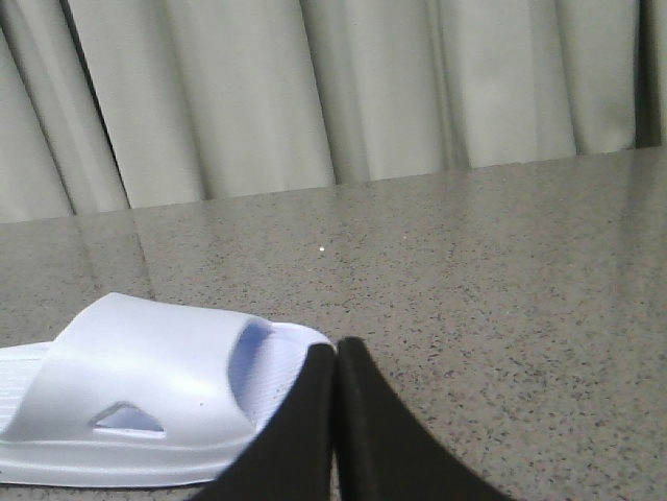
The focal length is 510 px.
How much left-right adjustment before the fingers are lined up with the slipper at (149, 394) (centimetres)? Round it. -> 8 left
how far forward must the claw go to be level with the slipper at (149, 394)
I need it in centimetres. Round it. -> 8
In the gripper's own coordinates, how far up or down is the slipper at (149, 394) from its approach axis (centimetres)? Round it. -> 7 down
